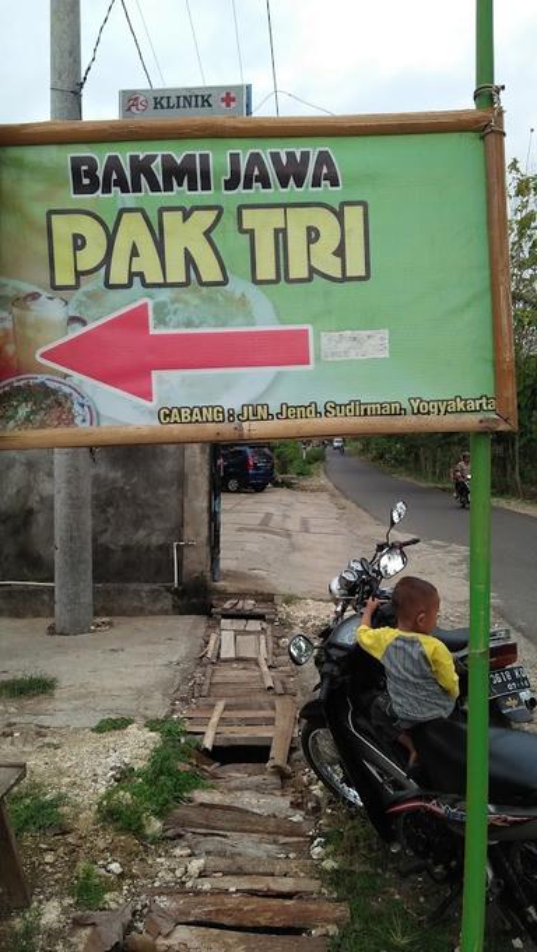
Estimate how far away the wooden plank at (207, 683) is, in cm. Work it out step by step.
Edges: (210, 665), (204, 697)
True size ≈ 22.9 cm
Apparent size = √((210 − 204)² + (697 − 665)²) = 33 px
Focal length ≈ 810 px
Distance from the camera = focal length × true size ÷ apparent size = 810 × 22.9 ÷ 33 = 562.1 cm
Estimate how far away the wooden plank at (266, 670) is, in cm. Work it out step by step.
Edges: (260, 654), (271, 690)
True size ≈ 27.3 cm
Apparent size = √((271 − 260)² + (690 − 654)²) = 38 px
Distance from the camera = focal length × true size ÷ apparent size = 810 × 27.3 ÷ 38 = 581.9 cm
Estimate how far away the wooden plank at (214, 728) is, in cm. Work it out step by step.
Edges: (220, 700), (205, 750)
True size ≈ 31.7 cm
Apparent size = √((220 − 205)² + (750 − 700)²) = 52 px
Distance from the camera = focal length × true size ÷ apparent size = 810 × 31.7 ÷ 52 = 493.8 cm
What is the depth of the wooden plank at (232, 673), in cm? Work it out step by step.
Edges: (212, 673), (260, 674)
True size ≈ 35.2 cm
Apparent size = √((260 − 212)² + (674 − 673)²) = 48 px
Distance from the camera = focal length × true size ÷ apparent size = 810 × 35.2 ÷ 48 = 594.0 cm
